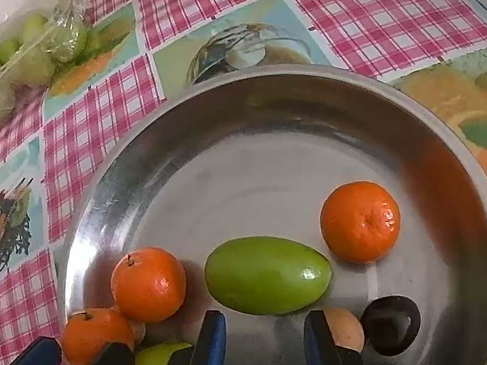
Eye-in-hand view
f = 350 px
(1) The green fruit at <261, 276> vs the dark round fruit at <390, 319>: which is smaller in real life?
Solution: dark round fruit
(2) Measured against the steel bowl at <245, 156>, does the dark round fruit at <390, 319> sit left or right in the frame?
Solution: right
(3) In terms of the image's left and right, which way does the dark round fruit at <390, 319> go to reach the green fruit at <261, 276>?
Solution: left
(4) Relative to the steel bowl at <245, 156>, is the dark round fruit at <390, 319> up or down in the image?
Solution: down
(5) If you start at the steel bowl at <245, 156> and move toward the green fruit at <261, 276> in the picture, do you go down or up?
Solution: down
